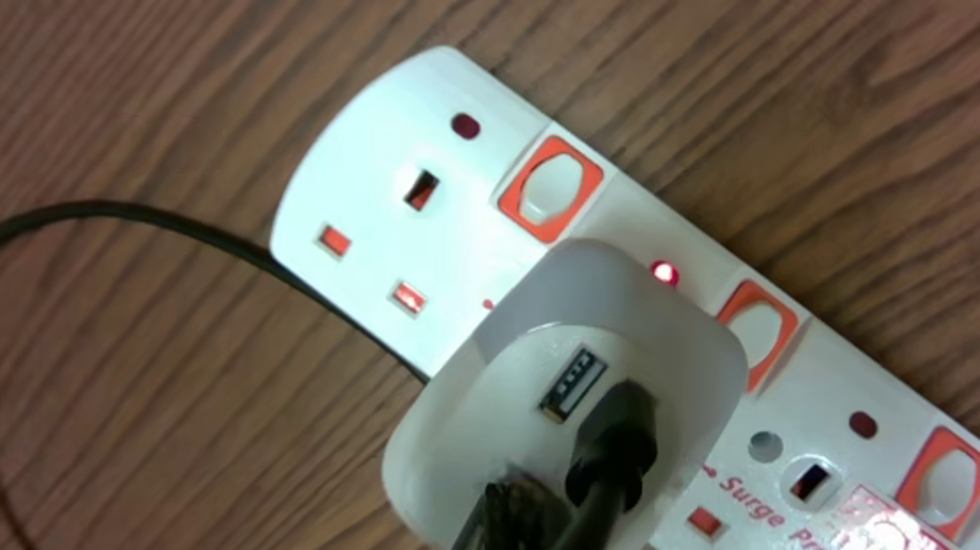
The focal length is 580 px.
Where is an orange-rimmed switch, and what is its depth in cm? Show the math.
Pixel: (554, 184)
Endpoints: (523, 225), (579, 152)
Span in pixels = √((579 − 523)² + (225 − 152)²) = 92 px
Real span ≈ 2.1 cm
Depth = focal length × real span / span in pixels = 580 × 2.1 / 92 = 13.2 cm
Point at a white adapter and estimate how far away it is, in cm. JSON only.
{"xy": [582, 329], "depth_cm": 9.6}
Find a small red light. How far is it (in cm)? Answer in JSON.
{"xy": [464, 124], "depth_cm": 12.7}
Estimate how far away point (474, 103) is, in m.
0.128
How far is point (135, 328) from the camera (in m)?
0.175
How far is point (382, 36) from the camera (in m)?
0.151
